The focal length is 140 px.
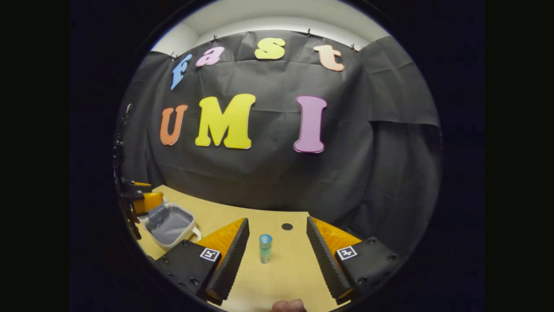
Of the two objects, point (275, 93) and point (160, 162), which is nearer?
point (275, 93)

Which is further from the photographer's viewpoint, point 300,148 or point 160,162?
point 160,162

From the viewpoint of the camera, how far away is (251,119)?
0.66 metres

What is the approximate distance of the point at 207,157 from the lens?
733mm

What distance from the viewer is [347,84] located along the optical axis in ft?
2.06

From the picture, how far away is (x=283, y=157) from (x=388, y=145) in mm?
657

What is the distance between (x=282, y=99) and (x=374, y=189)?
82.3 cm

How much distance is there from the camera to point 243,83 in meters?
0.64

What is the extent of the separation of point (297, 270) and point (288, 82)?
95.0 centimetres

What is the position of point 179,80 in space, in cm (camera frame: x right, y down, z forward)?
(-70.4, -74.7, 67.9)

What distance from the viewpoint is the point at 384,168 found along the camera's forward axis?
0.68 metres

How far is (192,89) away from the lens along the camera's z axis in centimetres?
70.2

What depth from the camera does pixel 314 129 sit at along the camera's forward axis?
66.4cm

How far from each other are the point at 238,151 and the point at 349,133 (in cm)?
62.1

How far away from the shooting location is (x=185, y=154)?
0.78 meters

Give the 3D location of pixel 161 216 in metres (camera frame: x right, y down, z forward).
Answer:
(-0.515, 0.249, 0.458)

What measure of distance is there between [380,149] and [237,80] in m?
0.97

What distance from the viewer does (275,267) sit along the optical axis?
14.56 inches

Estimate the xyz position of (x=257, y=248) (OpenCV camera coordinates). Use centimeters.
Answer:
(-6.1, 34.7, 47.0)

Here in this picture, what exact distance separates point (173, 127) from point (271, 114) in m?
0.68
